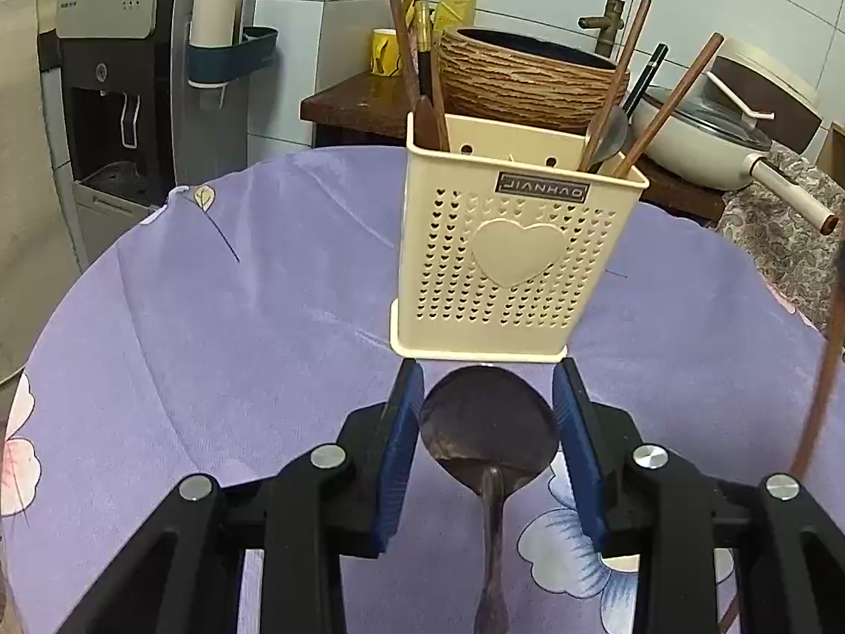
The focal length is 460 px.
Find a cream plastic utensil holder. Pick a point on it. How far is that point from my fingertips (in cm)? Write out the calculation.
Where the fingertips would meet: at (485, 372), depth ≈ 13.1 cm
Cream plastic utensil holder: at (509, 237), depth ≈ 26.2 cm
Ahead = object depth − fingertip depth = 26.2 − 13.1 = 13.1 cm
Right of the fingertips ≈ 1.3 cm
Down from the fingertips ≈ -4.4 cm
Straight-line distance = √(ahead² + right² + down²) = √(13.1² + 1.3² + (-4.4)²) = 13.9 cm
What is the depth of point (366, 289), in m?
0.36
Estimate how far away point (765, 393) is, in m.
0.33
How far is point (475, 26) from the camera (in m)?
0.96
